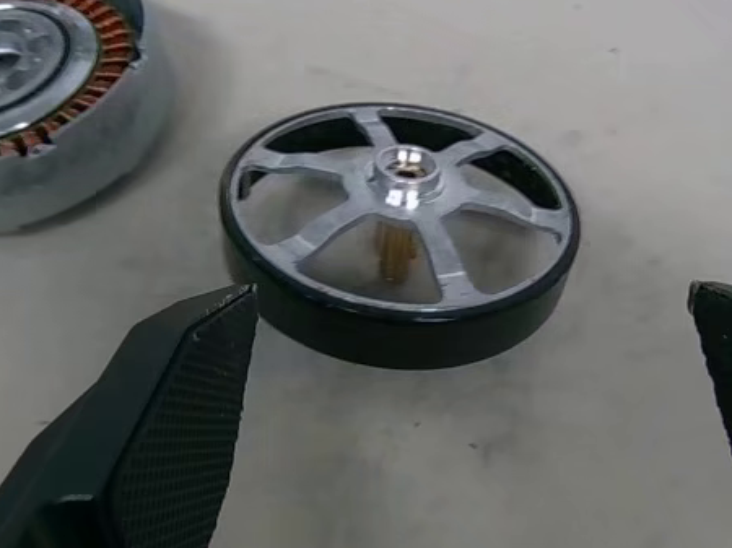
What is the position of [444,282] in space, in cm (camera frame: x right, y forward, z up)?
(1.6, 12.7, -0.2)

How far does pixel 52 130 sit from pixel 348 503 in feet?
0.386

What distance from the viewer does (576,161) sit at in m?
0.182

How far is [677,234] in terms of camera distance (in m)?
0.166

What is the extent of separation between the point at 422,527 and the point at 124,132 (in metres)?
0.122

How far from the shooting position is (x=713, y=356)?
3.67 inches

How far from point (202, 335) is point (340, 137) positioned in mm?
103

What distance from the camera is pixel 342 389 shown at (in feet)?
0.478

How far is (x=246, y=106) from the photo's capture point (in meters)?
0.196

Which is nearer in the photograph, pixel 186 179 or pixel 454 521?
pixel 454 521

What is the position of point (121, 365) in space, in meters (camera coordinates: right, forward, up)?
(-0.027, 0.072, -0.010)

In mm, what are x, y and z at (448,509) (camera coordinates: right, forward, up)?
(17, 130, -47)

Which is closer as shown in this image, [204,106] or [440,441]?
[440,441]

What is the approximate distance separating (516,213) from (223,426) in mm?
85

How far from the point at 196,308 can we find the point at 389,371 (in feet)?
0.231

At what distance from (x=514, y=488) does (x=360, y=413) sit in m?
0.036

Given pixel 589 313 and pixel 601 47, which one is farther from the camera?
pixel 601 47

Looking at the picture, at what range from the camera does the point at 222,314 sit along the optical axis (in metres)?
0.086

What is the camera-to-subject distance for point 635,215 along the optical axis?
0.170m

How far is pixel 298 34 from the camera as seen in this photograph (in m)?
0.213

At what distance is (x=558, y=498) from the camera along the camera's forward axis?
0.421 feet
